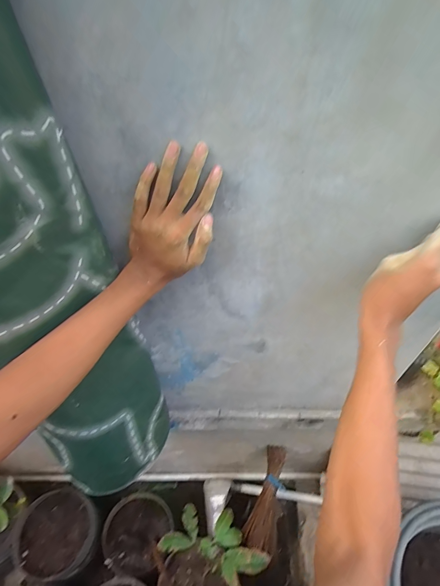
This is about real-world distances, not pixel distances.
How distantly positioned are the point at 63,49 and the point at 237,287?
0.347 meters

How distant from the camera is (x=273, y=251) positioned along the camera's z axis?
0.456 m

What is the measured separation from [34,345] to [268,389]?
0.532 meters

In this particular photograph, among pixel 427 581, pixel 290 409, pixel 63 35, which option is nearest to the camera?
pixel 63 35

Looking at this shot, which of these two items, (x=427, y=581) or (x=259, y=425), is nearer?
(x=259, y=425)

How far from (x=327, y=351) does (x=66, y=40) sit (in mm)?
590

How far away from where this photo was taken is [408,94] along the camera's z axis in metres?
0.312

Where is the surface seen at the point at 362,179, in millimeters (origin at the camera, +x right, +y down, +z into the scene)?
(163, -130, 375)

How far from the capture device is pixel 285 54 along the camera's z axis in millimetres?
288

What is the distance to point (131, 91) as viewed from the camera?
0.316 meters

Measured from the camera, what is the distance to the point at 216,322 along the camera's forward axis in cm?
57.6

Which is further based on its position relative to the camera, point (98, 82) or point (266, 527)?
point (266, 527)

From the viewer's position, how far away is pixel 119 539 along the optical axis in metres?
1.157

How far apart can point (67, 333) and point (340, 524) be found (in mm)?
356

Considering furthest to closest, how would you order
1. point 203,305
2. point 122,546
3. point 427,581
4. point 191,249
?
point 122,546, point 427,581, point 203,305, point 191,249

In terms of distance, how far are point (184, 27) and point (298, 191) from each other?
195mm

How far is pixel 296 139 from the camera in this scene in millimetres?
342

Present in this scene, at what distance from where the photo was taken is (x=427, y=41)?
0.282 metres

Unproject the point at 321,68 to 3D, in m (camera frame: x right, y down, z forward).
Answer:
(0.092, -0.204, 0.297)

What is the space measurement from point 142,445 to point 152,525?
2.850 ft

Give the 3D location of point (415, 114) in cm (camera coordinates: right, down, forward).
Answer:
(19.4, -17.7, 32.4)

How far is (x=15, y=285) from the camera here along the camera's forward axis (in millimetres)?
347

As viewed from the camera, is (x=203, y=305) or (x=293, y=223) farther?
(x=203, y=305)
